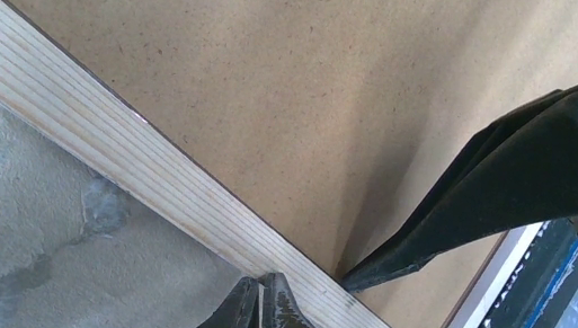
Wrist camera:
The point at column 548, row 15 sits 22.3 centimeters from the camera.
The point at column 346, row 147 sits 16.4 centimeters from the camera.
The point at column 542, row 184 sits 9.8 centimeters from the camera.
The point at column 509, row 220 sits 11.4 centimeters from the camera.
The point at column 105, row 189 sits 12.8 centimeters from the camera.
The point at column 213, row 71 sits 12.7 centimeters from the camera.
